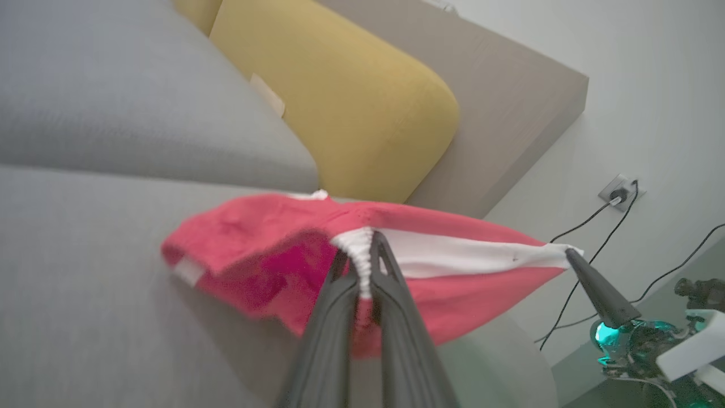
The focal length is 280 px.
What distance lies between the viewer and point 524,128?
77.2 cm

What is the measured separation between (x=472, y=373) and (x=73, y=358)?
341 mm

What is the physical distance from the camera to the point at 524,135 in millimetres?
772

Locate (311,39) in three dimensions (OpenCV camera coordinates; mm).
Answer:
(-152, -533, 824)

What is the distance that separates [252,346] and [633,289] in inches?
44.64

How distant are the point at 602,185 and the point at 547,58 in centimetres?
45.7

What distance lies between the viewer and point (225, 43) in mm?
1121

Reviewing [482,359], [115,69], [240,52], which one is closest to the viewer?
[482,359]

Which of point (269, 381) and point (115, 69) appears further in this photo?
point (115, 69)

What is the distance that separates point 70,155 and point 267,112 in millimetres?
470

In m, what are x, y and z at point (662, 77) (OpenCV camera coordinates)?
(0.926, -0.427, 0.790)

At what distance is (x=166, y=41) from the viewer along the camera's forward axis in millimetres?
658

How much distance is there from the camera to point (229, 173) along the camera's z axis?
0.498 meters

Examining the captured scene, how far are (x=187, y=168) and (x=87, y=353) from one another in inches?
14.66

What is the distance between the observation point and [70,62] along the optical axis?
0.372 m

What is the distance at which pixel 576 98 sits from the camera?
739 mm

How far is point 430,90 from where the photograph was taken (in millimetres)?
658

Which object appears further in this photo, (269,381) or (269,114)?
(269,114)

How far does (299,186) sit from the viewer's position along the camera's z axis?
64.2cm

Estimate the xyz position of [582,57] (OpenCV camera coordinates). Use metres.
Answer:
(0.757, -0.545, 0.912)

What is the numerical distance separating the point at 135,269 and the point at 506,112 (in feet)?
2.986

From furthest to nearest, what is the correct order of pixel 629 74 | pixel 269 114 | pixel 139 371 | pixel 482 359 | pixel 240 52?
pixel 240 52 → pixel 629 74 → pixel 269 114 → pixel 482 359 → pixel 139 371

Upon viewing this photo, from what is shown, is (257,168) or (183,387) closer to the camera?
(183,387)
